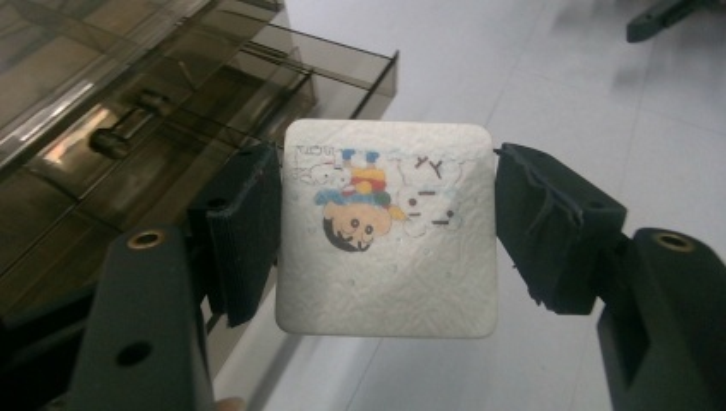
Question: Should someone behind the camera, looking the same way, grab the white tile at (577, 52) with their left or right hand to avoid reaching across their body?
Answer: right

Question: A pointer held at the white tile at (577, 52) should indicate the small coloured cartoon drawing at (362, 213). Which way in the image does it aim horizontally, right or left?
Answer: left

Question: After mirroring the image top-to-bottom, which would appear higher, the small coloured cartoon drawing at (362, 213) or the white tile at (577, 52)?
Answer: the small coloured cartoon drawing

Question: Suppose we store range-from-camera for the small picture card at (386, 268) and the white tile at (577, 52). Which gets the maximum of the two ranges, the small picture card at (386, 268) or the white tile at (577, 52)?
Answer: the white tile

